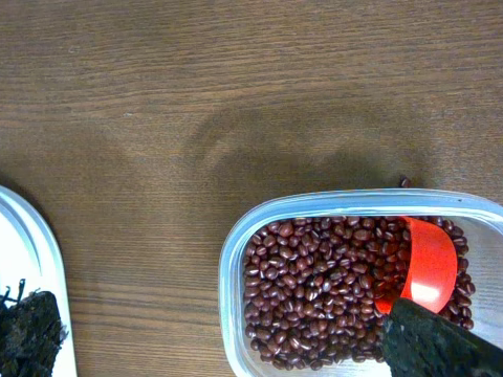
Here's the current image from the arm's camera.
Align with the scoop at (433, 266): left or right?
The answer is right.
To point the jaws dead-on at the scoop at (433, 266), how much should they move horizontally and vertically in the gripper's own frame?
Move the gripper 10.7cm right and 3.9cm down.
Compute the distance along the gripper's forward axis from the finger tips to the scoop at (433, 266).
Roughly 7.2cm.
